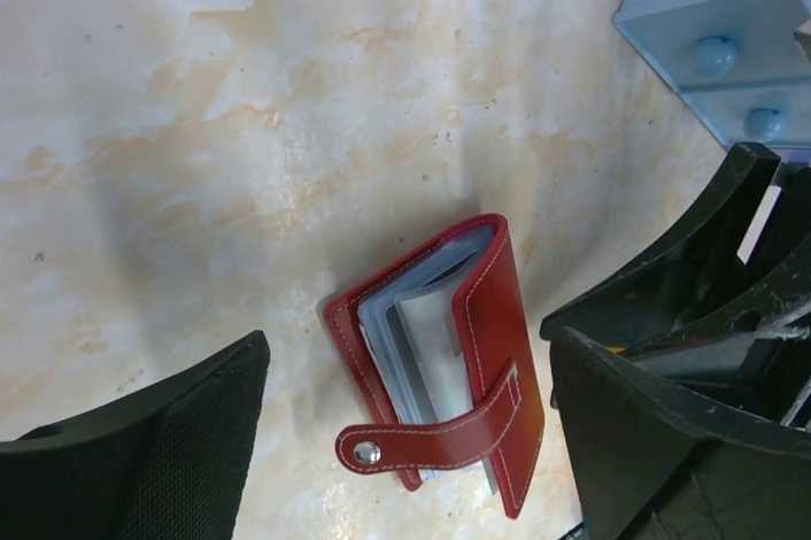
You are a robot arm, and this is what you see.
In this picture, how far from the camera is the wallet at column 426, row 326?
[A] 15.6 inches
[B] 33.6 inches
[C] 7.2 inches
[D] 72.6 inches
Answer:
C
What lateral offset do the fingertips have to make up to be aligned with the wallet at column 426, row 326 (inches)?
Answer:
right 0.2 inches
